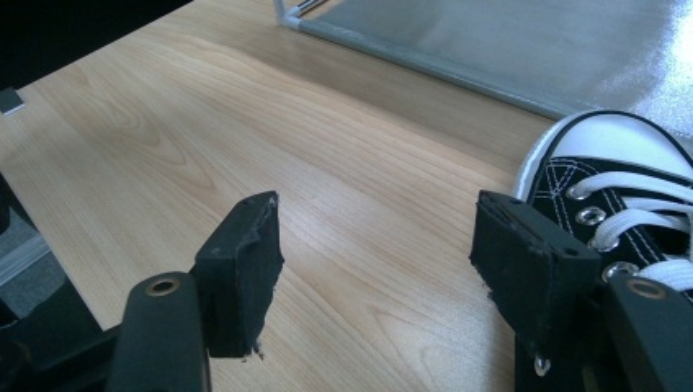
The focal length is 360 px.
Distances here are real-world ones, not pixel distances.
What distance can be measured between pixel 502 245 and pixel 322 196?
0.501 ft

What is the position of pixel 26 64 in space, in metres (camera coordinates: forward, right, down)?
(0.473, -0.426, -0.176)

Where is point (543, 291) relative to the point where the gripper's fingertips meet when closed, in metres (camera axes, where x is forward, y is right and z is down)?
(-0.041, 0.031, 0.013)

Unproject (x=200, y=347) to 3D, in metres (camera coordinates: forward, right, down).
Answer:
(0.052, -0.021, 0.022)

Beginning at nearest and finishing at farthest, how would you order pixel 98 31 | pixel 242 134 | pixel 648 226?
pixel 648 226 → pixel 242 134 → pixel 98 31

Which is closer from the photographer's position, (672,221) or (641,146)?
(672,221)

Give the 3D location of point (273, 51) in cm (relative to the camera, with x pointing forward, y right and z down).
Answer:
(35.4, -7.2, -14.4)

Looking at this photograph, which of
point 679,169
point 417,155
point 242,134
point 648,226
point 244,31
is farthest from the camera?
point 244,31

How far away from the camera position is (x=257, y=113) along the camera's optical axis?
0.967 feet

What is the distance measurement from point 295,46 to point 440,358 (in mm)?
309

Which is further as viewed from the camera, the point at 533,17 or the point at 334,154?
the point at 533,17

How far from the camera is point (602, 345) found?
64mm

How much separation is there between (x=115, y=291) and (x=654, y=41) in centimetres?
42.6

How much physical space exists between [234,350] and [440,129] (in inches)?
8.56

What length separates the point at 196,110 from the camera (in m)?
0.31

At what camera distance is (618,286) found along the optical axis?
0.07 meters

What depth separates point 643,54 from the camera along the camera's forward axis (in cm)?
27.2

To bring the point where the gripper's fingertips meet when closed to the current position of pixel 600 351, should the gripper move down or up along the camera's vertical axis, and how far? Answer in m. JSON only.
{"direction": "down", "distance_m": 0.022}

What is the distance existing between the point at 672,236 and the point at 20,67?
66.9cm

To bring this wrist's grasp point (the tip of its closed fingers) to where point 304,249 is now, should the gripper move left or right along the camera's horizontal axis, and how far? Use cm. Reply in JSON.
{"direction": "left", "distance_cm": 3.3}

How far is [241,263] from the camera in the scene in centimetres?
7.1

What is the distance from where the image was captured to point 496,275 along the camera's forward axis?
0.09m

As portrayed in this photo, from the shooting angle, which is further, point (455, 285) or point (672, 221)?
point (455, 285)

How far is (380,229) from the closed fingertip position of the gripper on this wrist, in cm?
9.8

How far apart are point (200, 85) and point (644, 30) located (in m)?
0.39

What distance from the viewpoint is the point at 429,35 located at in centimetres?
32.9

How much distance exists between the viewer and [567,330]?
72 millimetres
